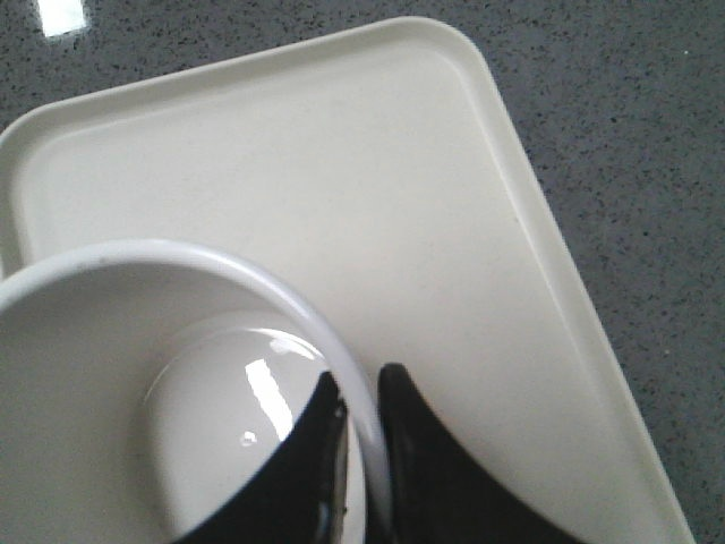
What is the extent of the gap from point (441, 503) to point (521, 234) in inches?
7.59

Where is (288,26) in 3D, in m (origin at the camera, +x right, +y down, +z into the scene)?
(-0.034, -0.111, 0.269)

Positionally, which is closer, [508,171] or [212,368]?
[212,368]

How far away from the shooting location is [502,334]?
23.6cm

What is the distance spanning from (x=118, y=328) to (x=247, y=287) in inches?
2.02

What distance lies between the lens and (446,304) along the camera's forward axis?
0.781 feet

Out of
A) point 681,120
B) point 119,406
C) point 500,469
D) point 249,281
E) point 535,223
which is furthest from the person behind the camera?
point 681,120

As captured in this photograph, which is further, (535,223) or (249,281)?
(535,223)

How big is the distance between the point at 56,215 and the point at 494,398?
197 mm

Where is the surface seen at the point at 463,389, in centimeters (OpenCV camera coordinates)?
(4.3, 5.4, 23.0)

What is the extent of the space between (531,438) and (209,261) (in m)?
0.17

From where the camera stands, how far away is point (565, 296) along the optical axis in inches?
9.39

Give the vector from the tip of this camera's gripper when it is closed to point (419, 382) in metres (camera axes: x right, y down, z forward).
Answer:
(0.022, 0.019, 0.113)

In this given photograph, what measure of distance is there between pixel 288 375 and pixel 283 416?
13mm

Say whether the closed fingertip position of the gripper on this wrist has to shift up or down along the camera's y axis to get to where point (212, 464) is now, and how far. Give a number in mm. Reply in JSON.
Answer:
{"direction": "down", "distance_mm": 32}

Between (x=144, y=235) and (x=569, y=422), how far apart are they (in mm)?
192

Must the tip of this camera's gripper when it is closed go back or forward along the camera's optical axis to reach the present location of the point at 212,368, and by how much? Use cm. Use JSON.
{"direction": "forward", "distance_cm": 6.1}

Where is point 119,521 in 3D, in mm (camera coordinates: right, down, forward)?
(-66, 72, 155)

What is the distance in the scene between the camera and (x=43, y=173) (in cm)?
23.8

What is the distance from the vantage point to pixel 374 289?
0.780ft

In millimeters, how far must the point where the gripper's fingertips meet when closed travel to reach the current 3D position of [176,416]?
86

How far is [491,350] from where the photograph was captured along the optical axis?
0.23 m

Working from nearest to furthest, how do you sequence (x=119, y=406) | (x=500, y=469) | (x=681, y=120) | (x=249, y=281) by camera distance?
(x=249, y=281) < (x=119, y=406) < (x=500, y=469) < (x=681, y=120)

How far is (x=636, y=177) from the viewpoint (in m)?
0.26

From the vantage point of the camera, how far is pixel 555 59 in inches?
10.80

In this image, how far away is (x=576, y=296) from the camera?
236 mm
